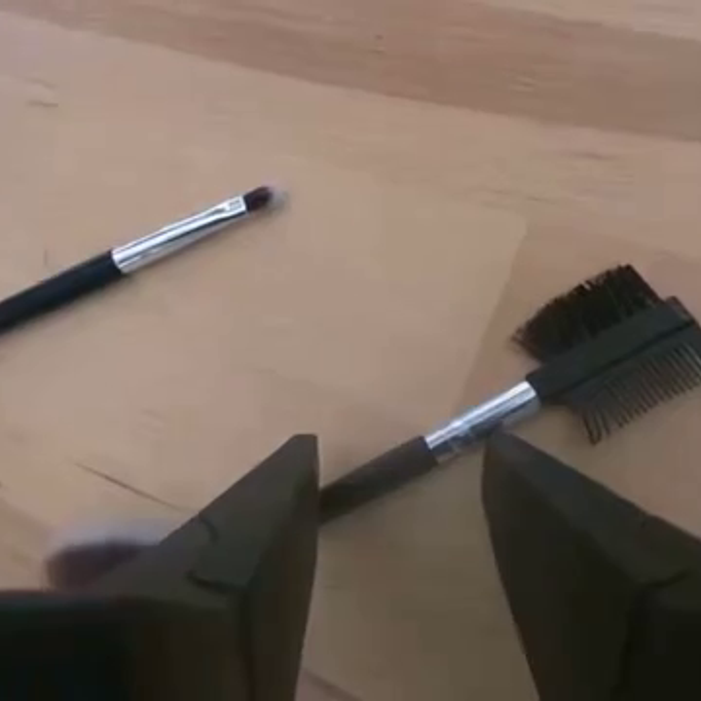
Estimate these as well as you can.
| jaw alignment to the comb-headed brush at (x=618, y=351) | right: 0.04 m and up: 0.02 m |
